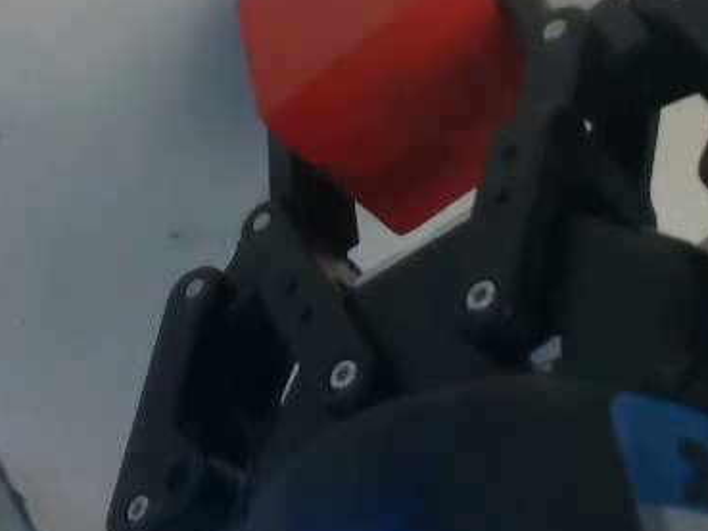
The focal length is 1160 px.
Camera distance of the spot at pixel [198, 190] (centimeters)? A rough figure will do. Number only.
33
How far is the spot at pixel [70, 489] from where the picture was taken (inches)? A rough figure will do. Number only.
16
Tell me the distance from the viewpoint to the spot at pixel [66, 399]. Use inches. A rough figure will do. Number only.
15
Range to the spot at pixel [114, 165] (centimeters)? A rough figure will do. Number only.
32
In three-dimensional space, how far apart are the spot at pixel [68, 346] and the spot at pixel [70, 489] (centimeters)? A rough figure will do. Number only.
7
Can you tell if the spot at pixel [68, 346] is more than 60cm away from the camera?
no
